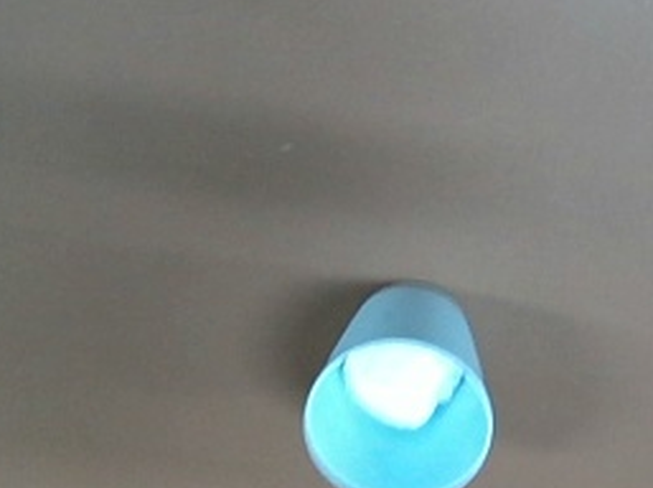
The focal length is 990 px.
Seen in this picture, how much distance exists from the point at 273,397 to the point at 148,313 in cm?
7.3

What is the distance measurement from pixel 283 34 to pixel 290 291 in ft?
0.401

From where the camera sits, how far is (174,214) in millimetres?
470

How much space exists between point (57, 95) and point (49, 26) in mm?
30

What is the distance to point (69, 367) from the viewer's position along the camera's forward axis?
1.672ft

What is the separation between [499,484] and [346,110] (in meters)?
0.208

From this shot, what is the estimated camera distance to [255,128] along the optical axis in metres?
0.448

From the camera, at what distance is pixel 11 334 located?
50.7cm

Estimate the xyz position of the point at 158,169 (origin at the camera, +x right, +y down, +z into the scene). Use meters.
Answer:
(-0.075, -0.034, 0.462)

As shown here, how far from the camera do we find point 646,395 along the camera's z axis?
0.468 m

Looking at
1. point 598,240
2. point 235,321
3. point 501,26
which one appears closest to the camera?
point 501,26

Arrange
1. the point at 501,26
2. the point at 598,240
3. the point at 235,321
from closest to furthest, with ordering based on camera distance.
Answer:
the point at 501,26
the point at 598,240
the point at 235,321

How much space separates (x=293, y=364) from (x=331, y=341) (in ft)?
0.077

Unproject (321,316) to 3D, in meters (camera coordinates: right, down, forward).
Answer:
(-0.001, 0.035, 0.478)

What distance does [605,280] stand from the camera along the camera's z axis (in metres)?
0.449

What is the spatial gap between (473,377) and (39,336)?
8.86 inches

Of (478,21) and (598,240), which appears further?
(598,240)

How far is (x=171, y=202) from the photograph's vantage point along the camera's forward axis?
0.467 m

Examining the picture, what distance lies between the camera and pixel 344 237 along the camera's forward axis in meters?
0.461

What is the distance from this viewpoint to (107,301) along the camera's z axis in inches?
19.37

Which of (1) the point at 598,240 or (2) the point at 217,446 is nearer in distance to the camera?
(1) the point at 598,240

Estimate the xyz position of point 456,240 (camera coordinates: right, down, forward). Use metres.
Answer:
(0.061, -0.002, 0.454)

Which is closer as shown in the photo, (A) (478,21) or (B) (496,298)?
(A) (478,21)
